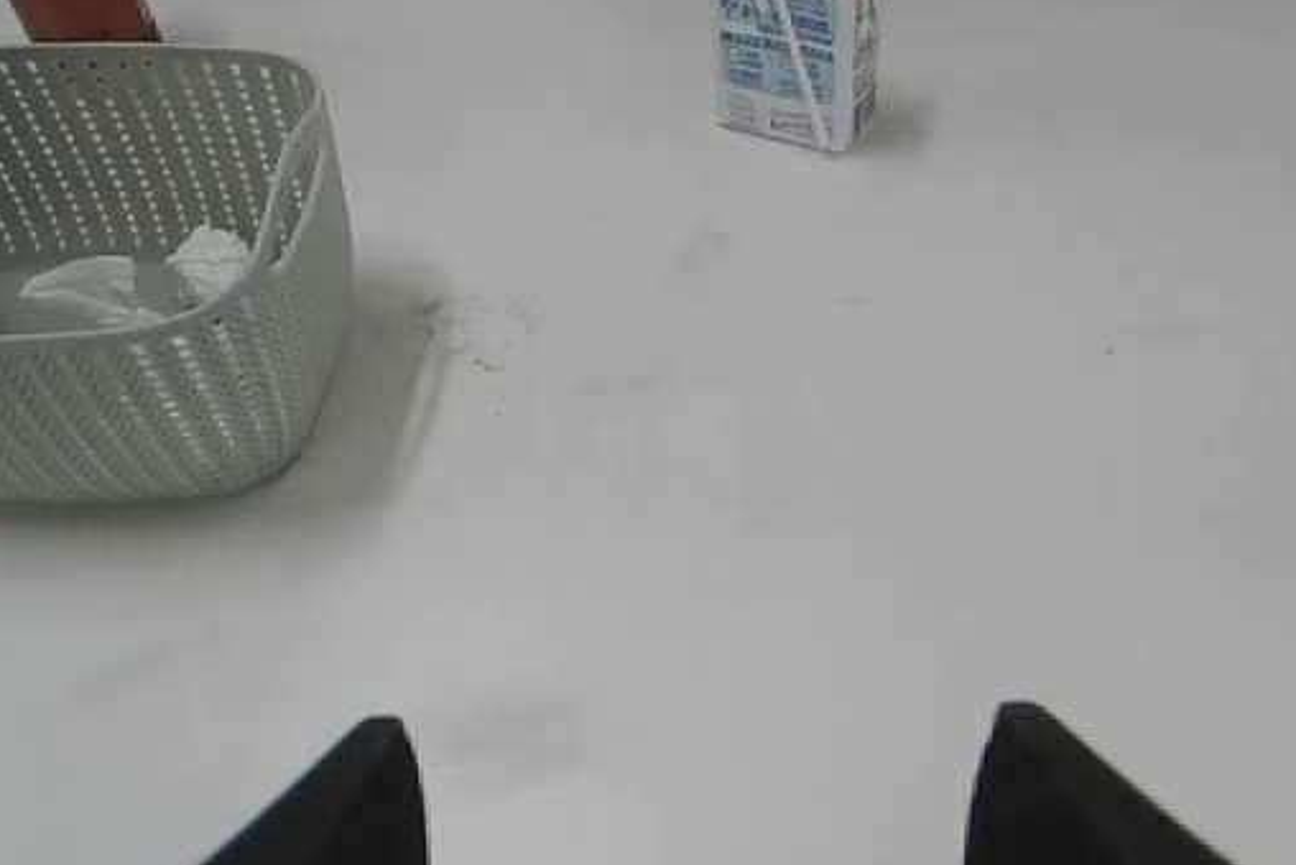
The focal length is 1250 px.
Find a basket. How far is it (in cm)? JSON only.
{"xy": [126, 406], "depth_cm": 39.1}
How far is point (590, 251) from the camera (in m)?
0.521
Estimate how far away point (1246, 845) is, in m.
0.355
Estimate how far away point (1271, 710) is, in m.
0.380
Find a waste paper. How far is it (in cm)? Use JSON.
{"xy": [210, 258], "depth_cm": 50.5}
